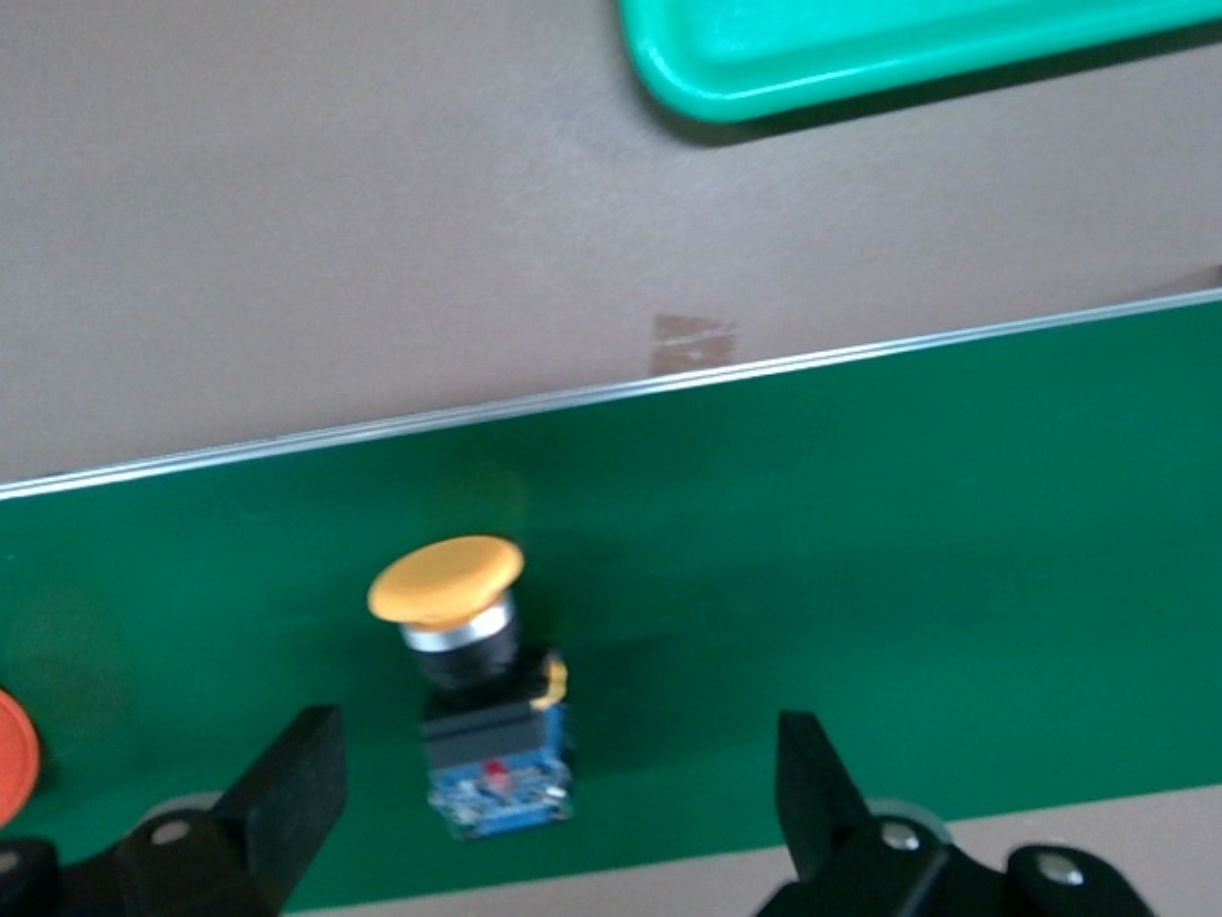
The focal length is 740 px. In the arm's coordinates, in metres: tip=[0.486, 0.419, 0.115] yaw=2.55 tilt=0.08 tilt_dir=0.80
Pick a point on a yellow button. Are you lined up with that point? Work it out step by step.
Yellow button: at (472, 677)
Going straight down, the gripper lands at: (578, 635)
Offset right in the picture ≈ -0.026 m
Offset up in the picture ≈ 0.002 m
Picture right, in the arm's axes = (cos(yaw), sin(yaw)) = (cos(2.55), sin(2.55)) = (-0.830, 0.558)
Picture up, in the arm's axes = (-sin(yaw), cos(yaw)) = (-0.558, -0.830)
Move = offset right × picture right + offset up × picture up = -0.026 × (-0.830, 0.558) + 0.002 × (-0.558, -0.830) = (0.020, -0.016) m
Target = tip + move = (0.486, 0.419) + (0.020, -0.016) = (0.506, 0.403) m
Distance to move = √(0.020² + (-0.016)²) = 0.026 m
Lined up (within 0.02 m)? 0.026 ≥ 0.02, so no
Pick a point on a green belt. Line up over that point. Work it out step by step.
Green belt: at (917, 575)
Going straight down, the gripper lands at: (578, 635)
Offset right in the picture ≈ 0.096 m
Offset up in the picture ≈ 0.016 m
Picture right, in the arm's axes = (cos(yaw), sin(yaw)) = (cos(2.55), sin(2.55)) = (-0.830, 0.558)
Picture up, in the arm's axes = (-sin(yaw), cos(yaw)) = (-0.558, -0.830)
Move = offset right × picture right + offset up × picture up = 0.096 × (-0.830, 0.558) + 0.016 × (-0.558, -0.830) = (-0.089, 0.040) m
Target = tip + move = (0.486, 0.419) + (-0.089, 0.040) = (0.397, 0.459) m
Distance to move = √((-0.089)² + 0.040²) = 0.098 m
Already lined up (within 0.02 m)? 0.098 ≥ 0.02, so no
